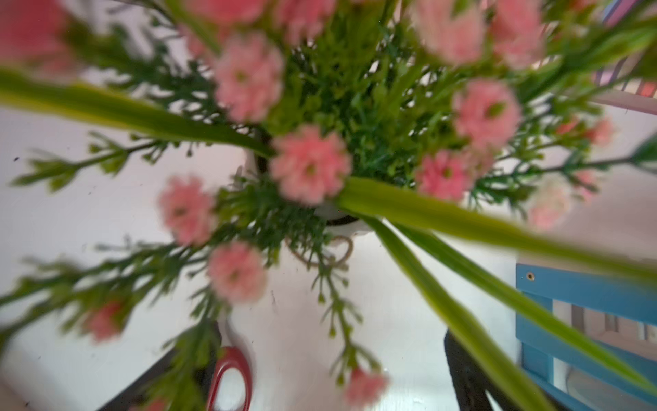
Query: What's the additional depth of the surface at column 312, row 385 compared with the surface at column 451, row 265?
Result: About 9.7 cm.
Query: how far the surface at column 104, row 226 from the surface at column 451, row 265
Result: That's roughly 22.3 cm.
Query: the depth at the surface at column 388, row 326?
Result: It's roughly 18.7 cm from the lens.
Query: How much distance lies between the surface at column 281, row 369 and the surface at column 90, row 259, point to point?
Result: Roughly 15.6 cm.
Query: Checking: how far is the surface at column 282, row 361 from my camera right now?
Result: 17.2 cm.
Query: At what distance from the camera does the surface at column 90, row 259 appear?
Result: I'd estimate 16.3 cm.
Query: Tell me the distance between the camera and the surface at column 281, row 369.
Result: It's about 17.2 cm away.
